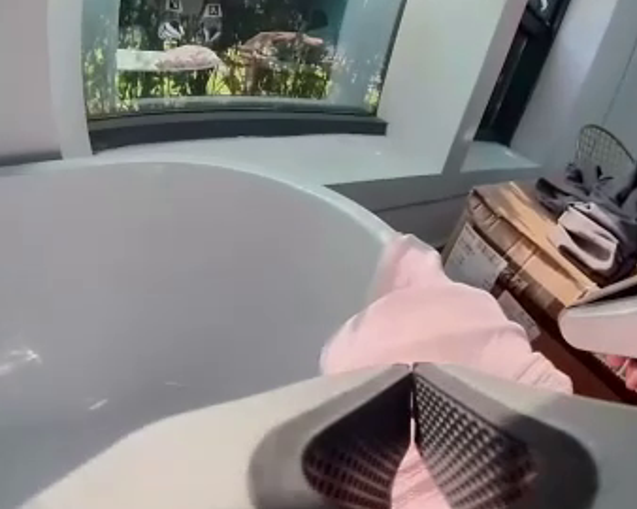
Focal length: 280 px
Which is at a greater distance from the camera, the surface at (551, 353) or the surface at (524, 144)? The surface at (524, 144).
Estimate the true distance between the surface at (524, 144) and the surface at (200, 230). 148.3 centimeters.
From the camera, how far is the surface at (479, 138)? 116.6 centimeters.
